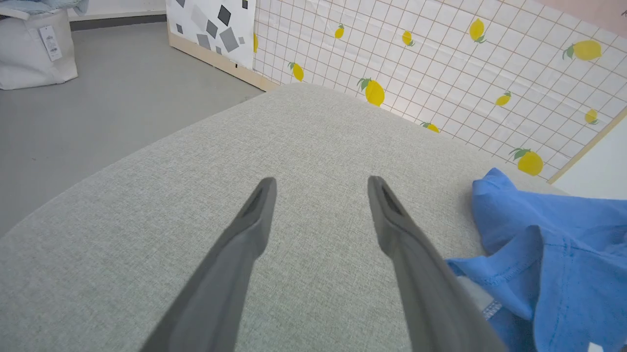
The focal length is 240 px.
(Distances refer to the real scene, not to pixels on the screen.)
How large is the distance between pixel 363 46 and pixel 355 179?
2.437 ft

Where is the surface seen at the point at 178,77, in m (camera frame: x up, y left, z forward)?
(0.406, 0.601, 1.063)

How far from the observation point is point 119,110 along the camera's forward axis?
0.820 m

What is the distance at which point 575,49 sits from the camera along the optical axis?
0.601m

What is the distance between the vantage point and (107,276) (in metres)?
0.152

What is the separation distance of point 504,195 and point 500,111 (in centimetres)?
70.9

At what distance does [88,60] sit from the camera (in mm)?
1008

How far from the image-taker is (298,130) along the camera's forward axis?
0.311m

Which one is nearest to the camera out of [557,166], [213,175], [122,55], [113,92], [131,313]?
[131,313]

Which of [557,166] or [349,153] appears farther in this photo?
[557,166]

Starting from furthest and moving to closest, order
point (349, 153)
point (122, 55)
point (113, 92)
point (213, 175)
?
point (122, 55), point (113, 92), point (349, 153), point (213, 175)

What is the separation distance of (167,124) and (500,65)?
1086mm

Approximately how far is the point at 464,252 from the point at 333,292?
13.0 cm

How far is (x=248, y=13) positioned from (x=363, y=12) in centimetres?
47.3

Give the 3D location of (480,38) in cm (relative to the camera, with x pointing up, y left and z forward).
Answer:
(38.0, -49.6, 68.4)

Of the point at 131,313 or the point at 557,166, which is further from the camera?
the point at 557,166

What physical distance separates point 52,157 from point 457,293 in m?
0.942

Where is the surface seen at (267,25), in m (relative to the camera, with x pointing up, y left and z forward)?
(0.567, 0.177, 0.950)

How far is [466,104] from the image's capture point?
30.96 inches

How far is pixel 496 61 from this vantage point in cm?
69.5

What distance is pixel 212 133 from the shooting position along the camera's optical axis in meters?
0.282

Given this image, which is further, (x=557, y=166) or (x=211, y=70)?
(x=211, y=70)

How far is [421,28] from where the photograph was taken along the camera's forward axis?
0.736m
